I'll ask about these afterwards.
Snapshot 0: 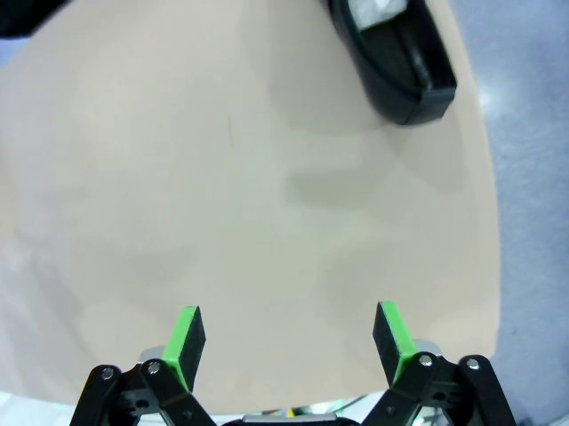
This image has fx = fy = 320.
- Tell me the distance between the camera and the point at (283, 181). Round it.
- Approx. 12 in.
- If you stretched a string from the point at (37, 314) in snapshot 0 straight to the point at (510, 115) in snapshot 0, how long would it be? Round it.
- Approx. 61 in.
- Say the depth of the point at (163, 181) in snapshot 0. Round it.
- Approx. 12 in.
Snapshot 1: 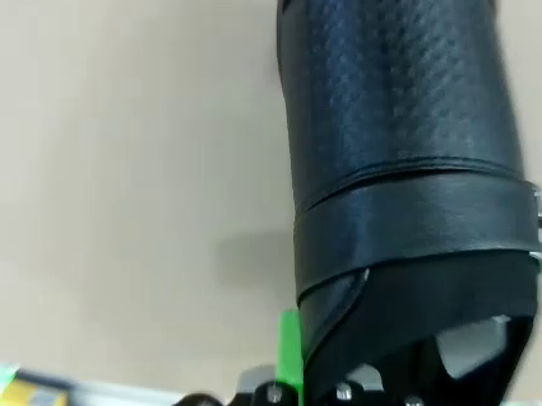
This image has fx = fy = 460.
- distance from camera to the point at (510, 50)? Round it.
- Approx. 9 in.
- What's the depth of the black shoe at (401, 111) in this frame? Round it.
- Approx. 4 in.
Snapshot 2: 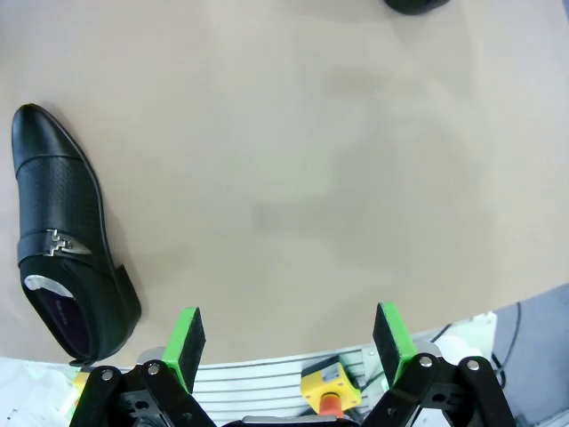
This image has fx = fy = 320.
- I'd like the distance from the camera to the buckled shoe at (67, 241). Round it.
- Approx. 9 in.
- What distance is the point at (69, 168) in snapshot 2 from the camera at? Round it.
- Approx. 10 in.
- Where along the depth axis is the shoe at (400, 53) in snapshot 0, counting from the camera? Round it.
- Approx. 9 in.
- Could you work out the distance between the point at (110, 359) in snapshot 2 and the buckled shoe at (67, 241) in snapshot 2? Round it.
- Approx. 8 in.
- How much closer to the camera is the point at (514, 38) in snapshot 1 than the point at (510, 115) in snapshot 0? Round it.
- 32 in.
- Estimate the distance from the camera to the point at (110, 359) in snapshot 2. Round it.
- Approx. 14 in.
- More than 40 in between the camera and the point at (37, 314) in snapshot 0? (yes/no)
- No.
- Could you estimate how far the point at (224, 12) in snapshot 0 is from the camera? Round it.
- Approx. 10 in.
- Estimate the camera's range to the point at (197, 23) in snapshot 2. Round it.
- Approx. 9 in.
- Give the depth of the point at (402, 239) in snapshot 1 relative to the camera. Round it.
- Approx. 4 in.
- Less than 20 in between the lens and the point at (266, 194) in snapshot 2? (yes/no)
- Yes.
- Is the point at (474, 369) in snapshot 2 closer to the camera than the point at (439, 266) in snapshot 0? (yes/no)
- Yes.
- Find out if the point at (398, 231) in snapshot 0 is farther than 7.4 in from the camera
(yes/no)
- Yes.
